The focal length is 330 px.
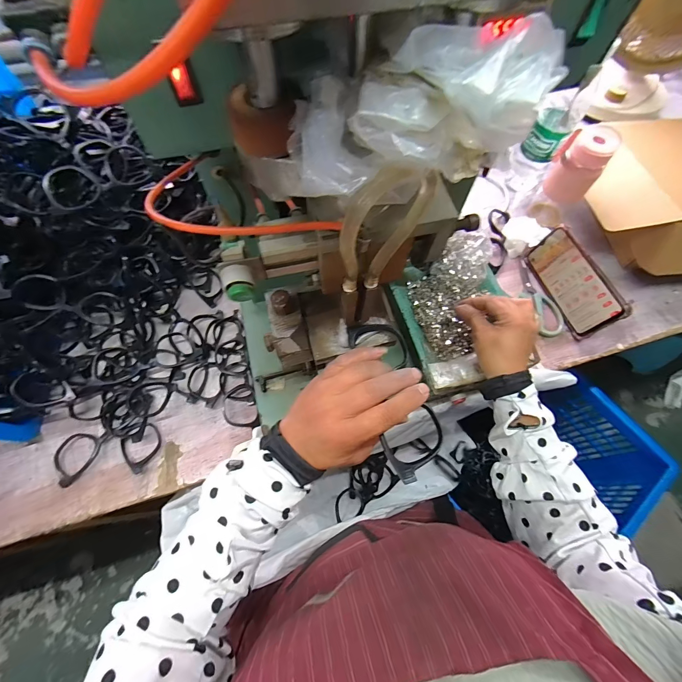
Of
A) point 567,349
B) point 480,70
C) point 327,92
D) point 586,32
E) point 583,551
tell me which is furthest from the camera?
point 567,349

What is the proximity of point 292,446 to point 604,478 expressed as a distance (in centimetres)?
107.6

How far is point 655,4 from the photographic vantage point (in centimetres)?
60.7

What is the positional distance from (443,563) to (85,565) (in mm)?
1259

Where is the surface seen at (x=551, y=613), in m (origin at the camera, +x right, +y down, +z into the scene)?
(0.136, 0.176, 0.216)

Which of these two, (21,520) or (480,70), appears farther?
(21,520)

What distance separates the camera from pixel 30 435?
42.5 centimetres

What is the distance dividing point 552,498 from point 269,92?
0.405m

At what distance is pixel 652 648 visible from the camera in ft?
0.639

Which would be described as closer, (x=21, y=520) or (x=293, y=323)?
(x=293, y=323)

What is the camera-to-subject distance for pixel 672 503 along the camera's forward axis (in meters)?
1.102

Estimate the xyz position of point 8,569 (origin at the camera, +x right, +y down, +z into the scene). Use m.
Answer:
(-0.985, 0.678, 0.989)

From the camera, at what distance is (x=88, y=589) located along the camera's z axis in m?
0.967

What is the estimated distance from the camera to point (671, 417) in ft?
3.973

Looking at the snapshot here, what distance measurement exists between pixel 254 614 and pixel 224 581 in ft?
0.693

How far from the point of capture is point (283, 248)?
8.78 inches

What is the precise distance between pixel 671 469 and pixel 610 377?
0.612 meters

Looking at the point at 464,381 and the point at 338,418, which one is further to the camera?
the point at 464,381

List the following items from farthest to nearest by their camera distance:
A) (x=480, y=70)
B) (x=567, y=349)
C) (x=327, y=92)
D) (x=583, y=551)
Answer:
1. (x=567, y=349)
2. (x=583, y=551)
3. (x=327, y=92)
4. (x=480, y=70)

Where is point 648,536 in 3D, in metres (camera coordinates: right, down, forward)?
(1.001, 0.637, 1.086)

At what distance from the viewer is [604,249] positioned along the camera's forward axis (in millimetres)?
587

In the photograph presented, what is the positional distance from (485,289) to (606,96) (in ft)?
2.037

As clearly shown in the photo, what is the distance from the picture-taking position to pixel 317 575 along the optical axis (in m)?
0.350
